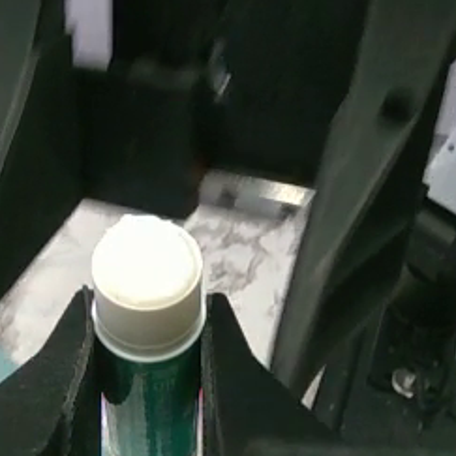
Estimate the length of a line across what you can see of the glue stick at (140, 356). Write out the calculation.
Physical size ≈ 1.4 cm
Edges: (103, 359), (199, 353)
Size in the image = sqrt((199 - 103)^2 + (359 - 353)^2) = 96 px
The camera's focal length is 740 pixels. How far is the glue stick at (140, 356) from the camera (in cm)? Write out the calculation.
Distance = focal length * physical size / size in the image = 740 * 1.4 / 96 = 10.8 cm
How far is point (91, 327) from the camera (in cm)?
12.0
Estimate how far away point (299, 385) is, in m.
0.165
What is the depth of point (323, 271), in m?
0.166
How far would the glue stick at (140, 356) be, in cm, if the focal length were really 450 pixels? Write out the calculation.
Distance = focal length * physical size / size in the image = 450 * 1.4 / 96 = 6.6 cm
